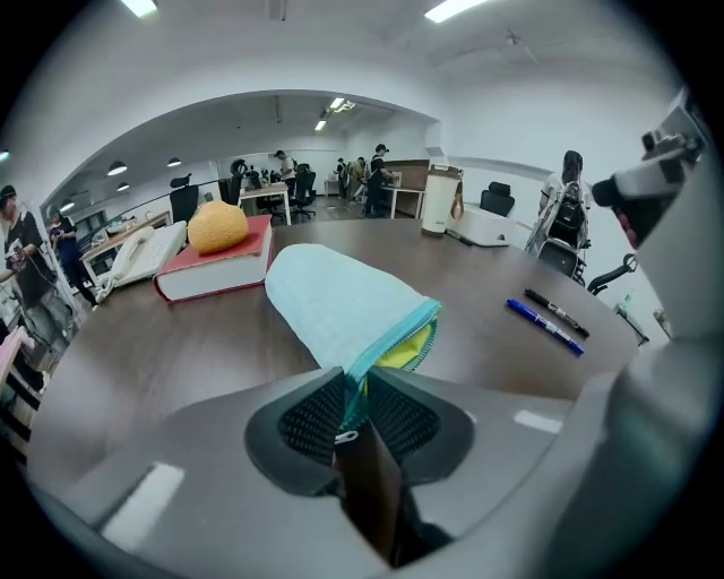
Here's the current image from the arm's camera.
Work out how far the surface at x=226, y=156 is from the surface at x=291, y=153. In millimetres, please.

1978 millimetres

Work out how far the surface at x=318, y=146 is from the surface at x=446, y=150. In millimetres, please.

4013 millimetres

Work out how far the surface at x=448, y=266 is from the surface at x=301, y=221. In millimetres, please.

3576 millimetres

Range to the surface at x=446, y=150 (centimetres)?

238 centimetres

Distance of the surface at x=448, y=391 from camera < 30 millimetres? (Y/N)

N

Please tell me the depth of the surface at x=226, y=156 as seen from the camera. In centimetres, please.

353 centimetres

